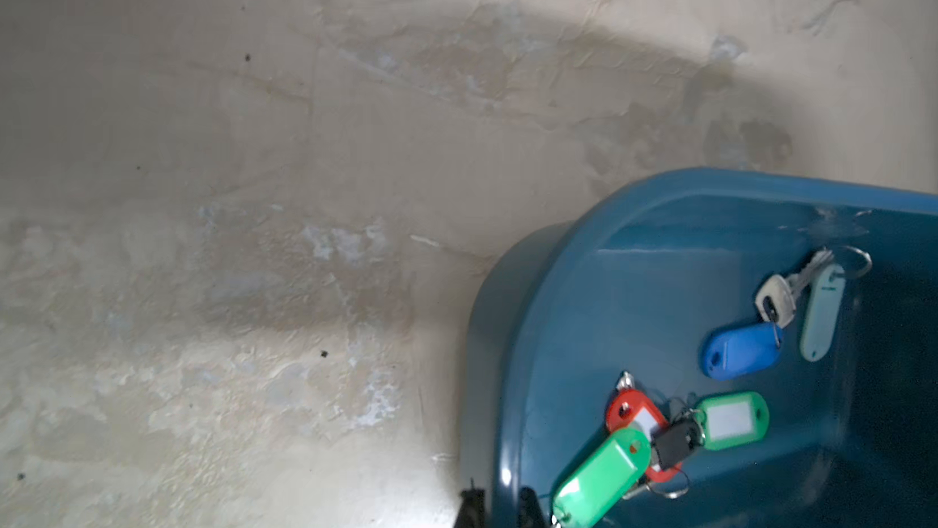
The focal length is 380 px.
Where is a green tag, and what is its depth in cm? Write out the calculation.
Position in the image: (616, 465)
Edges: (559, 523), (645, 436)
Apparent size = √((645 - 559)² + (523 - 436)²) = 122 px
True size ≈ 5.3 cm
Depth = focal length · true size / apparent size = 380 · 5.3 / 122 = 16.5 cm
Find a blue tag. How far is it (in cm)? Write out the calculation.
Position in the image: (741, 350)
Edges: (736, 328), (748, 373)
Apparent size = √((748 - 736)² + (373 - 328)²) = 47 px
True size ≈ 2.4 cm
Depth = focal length · true size / apparent size = 380 · 2.4 / 47 = 19.4 cm
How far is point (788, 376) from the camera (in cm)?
21.2
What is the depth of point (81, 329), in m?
0.118
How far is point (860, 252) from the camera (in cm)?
20.7
